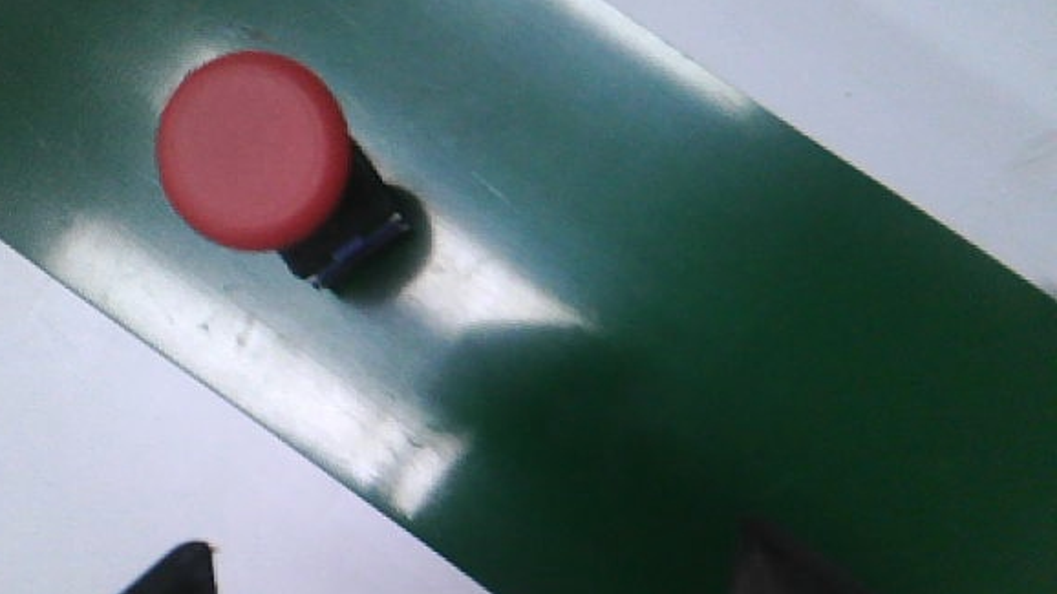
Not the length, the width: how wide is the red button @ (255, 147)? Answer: 3.5 cm or so.
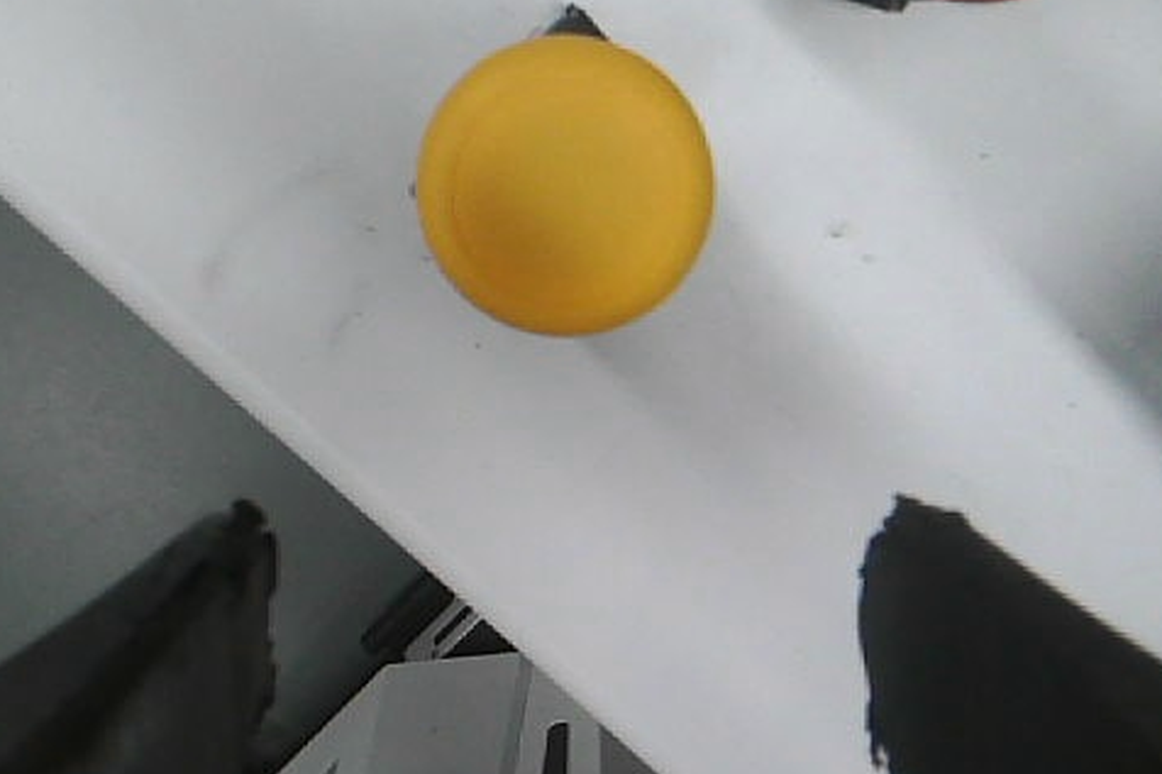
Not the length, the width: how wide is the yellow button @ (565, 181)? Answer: 3.7 cm or so.
